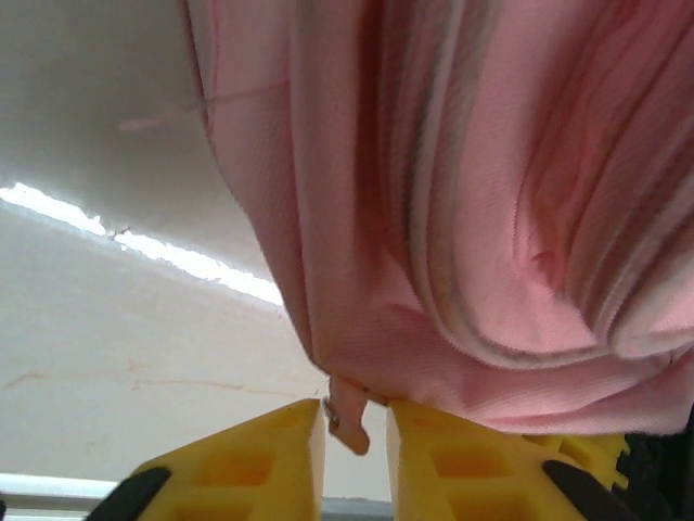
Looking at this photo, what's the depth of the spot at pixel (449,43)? 65 mm
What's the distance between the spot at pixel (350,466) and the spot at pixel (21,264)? 172 mm
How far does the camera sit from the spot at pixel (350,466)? 217 mm
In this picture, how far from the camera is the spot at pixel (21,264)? 114 mm
